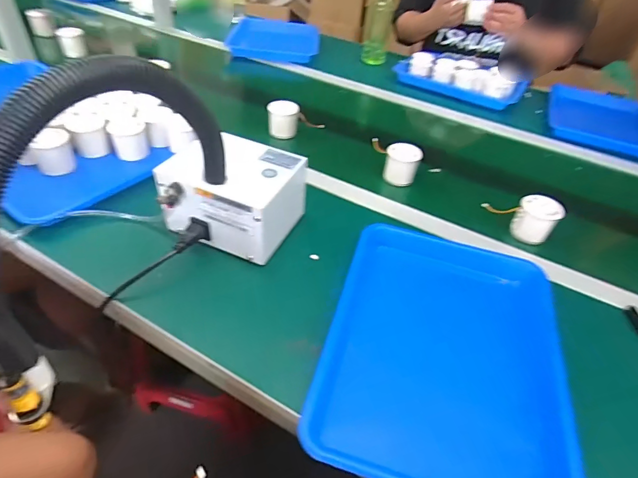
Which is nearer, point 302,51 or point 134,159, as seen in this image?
point 134,159

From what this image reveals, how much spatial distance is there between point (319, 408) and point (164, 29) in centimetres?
125.3

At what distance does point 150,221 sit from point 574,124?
112.3 cm

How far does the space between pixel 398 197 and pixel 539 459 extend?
0.456 meters

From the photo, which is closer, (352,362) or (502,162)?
(352,362)

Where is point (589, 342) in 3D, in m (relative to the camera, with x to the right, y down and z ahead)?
(0.364, 0.139, 0.531)

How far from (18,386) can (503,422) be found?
1.541 ft

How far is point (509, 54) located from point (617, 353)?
1.062m

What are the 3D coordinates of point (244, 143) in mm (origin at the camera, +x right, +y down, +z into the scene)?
(-106, -136, 562)

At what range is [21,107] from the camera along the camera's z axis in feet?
0.897

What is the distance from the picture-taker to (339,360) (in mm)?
439

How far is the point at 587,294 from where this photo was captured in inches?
21.39

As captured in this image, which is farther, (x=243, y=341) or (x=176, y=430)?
(x=176, y=430)

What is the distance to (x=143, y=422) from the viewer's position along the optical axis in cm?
107.1

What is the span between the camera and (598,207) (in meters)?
0.792

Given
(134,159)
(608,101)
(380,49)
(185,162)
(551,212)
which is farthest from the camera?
(380,49)

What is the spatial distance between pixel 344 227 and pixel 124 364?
83.3 centimetres

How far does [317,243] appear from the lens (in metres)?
0.574

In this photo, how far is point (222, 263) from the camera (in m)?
0.549

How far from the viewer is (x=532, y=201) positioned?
607 millimetres

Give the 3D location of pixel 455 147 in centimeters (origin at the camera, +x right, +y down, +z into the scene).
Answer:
(41.2, -27.5, 118.9)

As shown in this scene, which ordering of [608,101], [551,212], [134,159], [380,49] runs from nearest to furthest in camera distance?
[551,212] → [134,159] → [608,101] → [380,49]

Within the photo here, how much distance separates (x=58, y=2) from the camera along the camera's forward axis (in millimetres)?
1399
